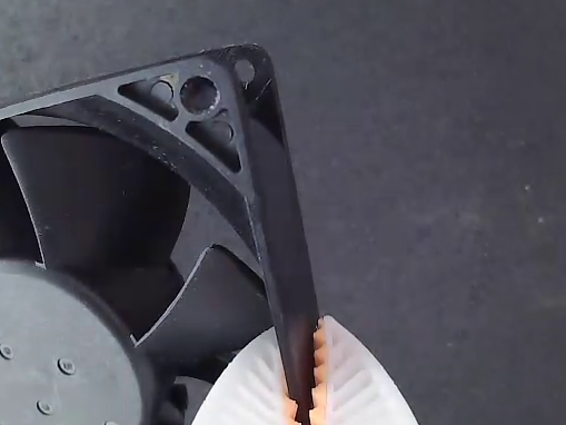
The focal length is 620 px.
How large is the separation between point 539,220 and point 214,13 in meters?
0.210

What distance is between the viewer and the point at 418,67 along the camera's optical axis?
0.304 m

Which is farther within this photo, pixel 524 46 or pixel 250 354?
pixel 524 46

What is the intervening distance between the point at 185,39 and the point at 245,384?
0.253m

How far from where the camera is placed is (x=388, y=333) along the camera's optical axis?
31.4 centimetres

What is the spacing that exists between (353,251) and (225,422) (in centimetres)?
20.6

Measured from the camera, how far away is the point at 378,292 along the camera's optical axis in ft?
1.029

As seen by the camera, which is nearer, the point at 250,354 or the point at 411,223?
the point at 250,354

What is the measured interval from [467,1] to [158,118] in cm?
23.7

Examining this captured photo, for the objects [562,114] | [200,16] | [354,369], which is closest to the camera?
[354,369]

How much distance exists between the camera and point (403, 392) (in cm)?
31.3

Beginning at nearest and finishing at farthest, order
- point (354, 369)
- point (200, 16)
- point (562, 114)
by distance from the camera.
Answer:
point (354, 369)
point (562, 114)
point (200, 16)

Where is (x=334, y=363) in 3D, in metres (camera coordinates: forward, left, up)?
(0.132, -0.011, -0.033)

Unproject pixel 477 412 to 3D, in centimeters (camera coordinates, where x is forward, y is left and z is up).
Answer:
(30.2, -10.5, -10.8)

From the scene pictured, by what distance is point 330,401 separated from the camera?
0.400ft

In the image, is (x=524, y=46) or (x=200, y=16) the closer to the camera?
(x=524, y=46)

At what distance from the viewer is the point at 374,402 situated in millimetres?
120

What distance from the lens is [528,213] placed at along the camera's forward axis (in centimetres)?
29.2

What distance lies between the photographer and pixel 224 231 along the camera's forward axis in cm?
33.3

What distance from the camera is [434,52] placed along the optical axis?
0.301 metres

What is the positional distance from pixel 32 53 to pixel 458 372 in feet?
1.072

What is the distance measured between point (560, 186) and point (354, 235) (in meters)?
0.113

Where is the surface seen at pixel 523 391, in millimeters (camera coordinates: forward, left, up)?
(295, -129, -95)
